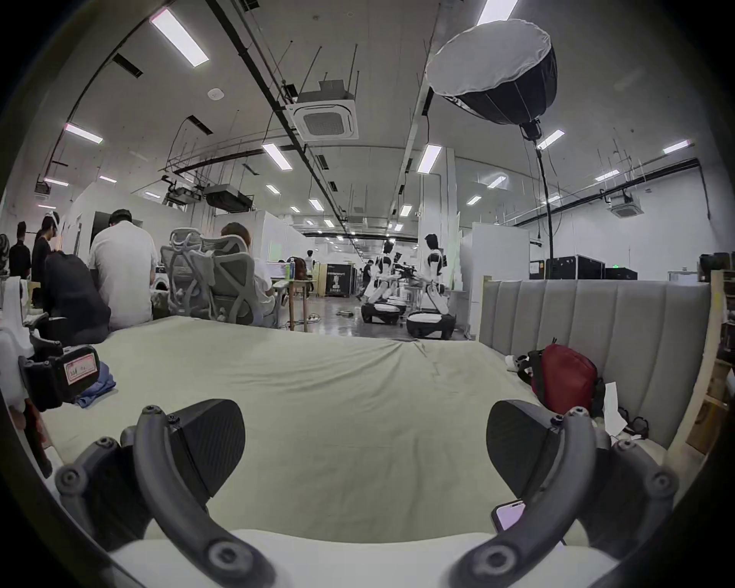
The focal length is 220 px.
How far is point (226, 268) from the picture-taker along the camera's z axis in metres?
1.028

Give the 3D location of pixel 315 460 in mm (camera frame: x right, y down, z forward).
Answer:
(-86, 274, 286)

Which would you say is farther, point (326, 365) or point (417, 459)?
point (326, 365)

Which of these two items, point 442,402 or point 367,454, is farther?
point 442,402

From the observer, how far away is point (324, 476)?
0.253m

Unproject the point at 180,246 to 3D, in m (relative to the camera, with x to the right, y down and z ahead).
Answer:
(-1.400, -0.360, 1.209)

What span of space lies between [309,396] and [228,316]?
0.960 meters

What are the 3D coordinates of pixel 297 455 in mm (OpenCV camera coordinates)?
(-118, 272, 291)

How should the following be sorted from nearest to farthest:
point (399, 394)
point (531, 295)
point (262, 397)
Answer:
point (262, 397) → point (399, 394) → point (531, 295)

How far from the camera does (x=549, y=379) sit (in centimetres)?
41.9

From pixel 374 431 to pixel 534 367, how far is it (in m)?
0.481

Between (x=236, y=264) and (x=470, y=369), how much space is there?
120.3cm

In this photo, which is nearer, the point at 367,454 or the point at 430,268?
the point at 367,454

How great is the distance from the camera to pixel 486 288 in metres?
1.013

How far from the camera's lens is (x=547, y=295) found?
592 mm

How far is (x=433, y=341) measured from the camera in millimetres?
1045

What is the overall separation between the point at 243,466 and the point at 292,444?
100mm

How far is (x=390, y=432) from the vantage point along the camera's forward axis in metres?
0.377

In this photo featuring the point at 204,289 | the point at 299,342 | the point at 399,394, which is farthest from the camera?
the point at 204,289

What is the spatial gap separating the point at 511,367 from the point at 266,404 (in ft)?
2.569

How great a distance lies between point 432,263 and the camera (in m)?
2.844

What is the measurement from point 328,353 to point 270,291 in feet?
2.421

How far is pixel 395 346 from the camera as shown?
954 millimetres
